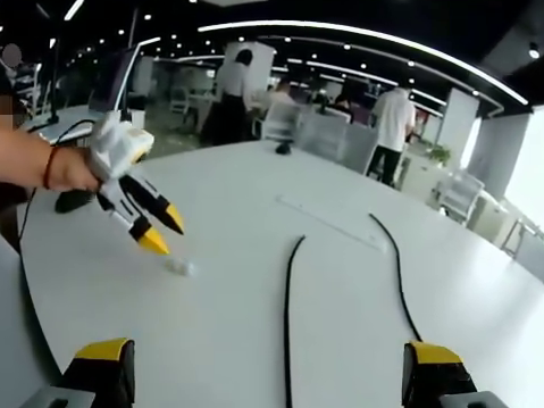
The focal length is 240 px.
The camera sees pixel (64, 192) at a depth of 15.7 in.
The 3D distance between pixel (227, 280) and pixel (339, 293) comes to 7.1 in.
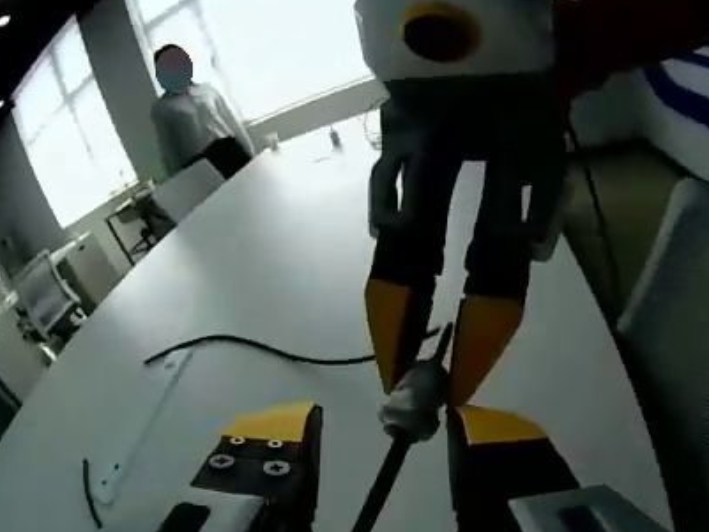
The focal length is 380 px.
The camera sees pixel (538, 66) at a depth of 4.3 in.
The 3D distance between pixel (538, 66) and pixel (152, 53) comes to 129.5 in.
